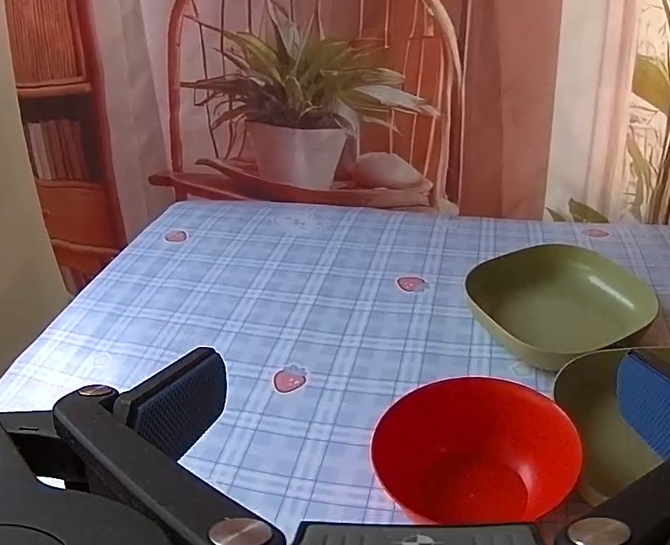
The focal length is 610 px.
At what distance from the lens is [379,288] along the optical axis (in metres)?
0.556

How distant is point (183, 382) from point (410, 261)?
0.484 metres

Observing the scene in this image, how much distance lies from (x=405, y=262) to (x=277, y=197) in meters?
0.315

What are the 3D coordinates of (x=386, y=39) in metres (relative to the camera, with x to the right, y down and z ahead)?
(0.057, -0.277, 0.691)

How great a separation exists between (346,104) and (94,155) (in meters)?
0.448

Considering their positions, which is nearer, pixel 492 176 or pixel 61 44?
pixel 492 176

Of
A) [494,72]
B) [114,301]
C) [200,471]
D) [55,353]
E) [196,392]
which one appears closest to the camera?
[196,392]

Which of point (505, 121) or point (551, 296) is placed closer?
point (551, 296)

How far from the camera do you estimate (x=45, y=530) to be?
61mm

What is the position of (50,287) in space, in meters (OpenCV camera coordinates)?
(-0.614, 0.046, 1.214)

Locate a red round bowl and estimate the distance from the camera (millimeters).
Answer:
(475,449), 367 millimeters

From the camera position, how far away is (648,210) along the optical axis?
2.311ft

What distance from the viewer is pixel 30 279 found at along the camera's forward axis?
47.59 inches

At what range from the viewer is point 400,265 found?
587 millimetres

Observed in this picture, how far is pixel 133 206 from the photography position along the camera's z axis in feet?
3.141

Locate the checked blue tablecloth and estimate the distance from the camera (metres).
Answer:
[285, 294], 0.556 metres

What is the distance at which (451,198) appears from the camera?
786 millimetres

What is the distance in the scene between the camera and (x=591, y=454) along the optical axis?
1.179ft

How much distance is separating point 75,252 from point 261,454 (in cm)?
80.9
